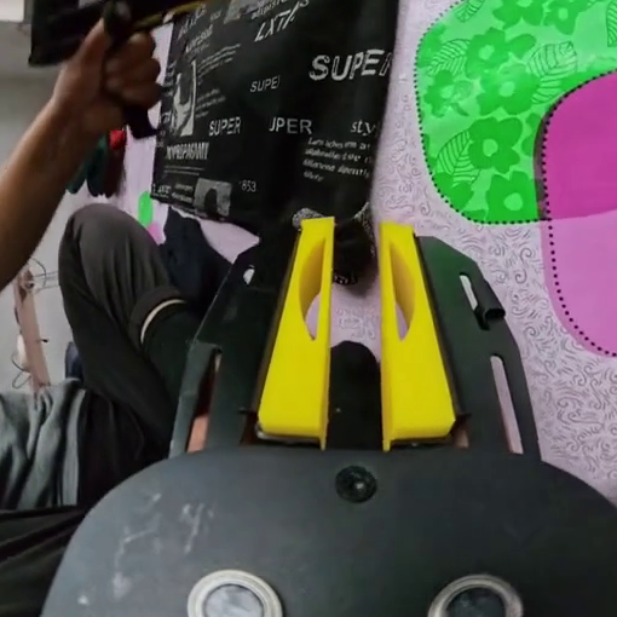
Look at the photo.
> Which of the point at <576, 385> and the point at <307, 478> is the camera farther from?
The point at <576, 385> is further away.
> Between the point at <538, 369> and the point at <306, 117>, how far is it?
roughly 236 millimetres
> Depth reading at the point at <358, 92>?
I'd estimate 192 millimetres.
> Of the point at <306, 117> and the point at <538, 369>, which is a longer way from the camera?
The point at <306, 117>, I'd say.
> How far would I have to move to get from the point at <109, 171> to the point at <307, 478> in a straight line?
It's about 1113 millimetres.
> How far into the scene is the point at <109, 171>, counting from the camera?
Approximately 886 millimetres.
